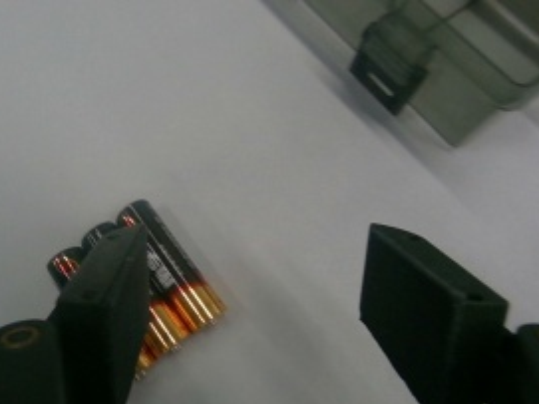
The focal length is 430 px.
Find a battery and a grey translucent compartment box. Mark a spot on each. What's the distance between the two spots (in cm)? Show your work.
Battery: at (179, 283), depth ≈ 14.4 cm
Grey translucent compartment box: at (458, 58), depth ≈ 13.4 cm
Difference in the image plane ≈ 11.3 cm
Depth difference = 14.4 - 13.4 = 1.0 cm
Total distance = √(difference in the image plane² + depth difference²) = √(11.3² + 1.0²) = 11.3 cm
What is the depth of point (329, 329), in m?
0.150
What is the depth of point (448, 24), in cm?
13.2
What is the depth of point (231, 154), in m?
0.170
